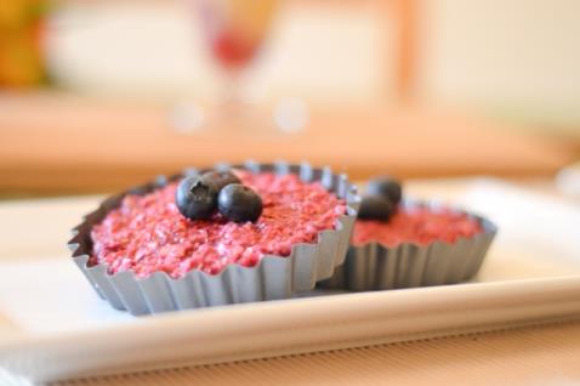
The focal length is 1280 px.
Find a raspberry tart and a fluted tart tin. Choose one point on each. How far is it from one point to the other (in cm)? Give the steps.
Raspberry tart: at (217, 238), depth ≈ 43.0 cm
Fluted tart tin: at (233, 273), depth ≈ 41.2 cm
Gap across the image ≈ 1.2 cm
Depth gap = 43.0 - 41.2 = 1.8 cm
Distance = √(gap across the image² + depth gap²) = √(1.2² + 1.8²) = 2.2 cm
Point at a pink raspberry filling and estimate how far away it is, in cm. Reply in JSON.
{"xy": [217, 237], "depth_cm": 43.0}
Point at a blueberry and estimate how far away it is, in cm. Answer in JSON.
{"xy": [239, 203], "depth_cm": 43.1}
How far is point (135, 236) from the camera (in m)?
0.45
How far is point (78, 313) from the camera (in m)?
0.43
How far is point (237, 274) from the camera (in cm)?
41.2
